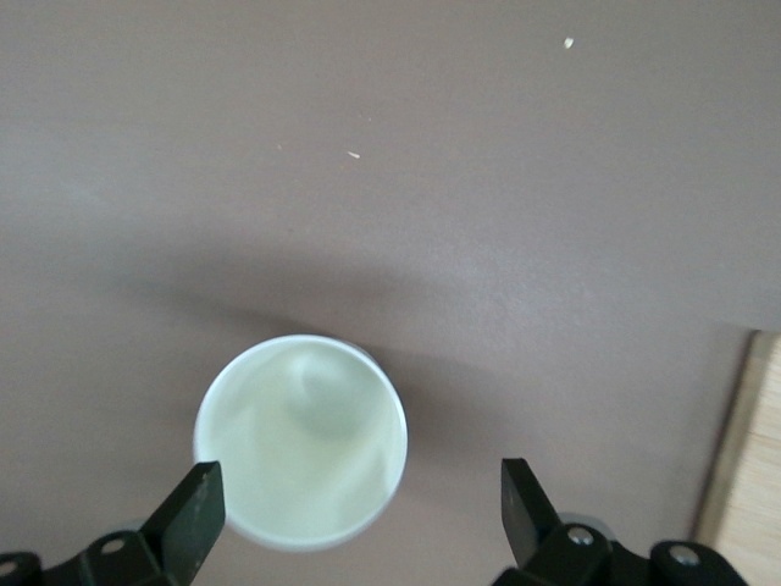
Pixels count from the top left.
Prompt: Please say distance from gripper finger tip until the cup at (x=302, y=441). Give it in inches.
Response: 2.9 inches

